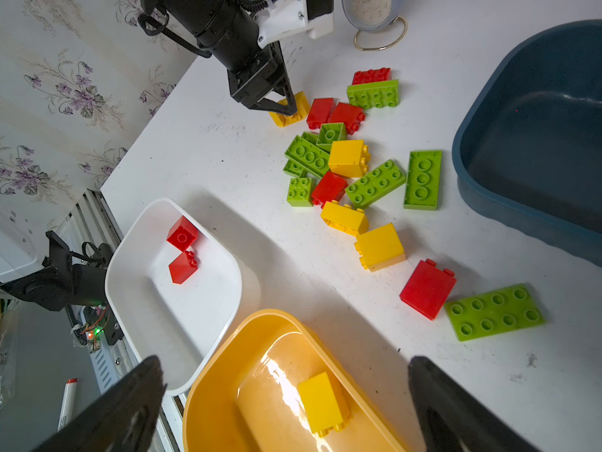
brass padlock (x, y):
Not in this picture.
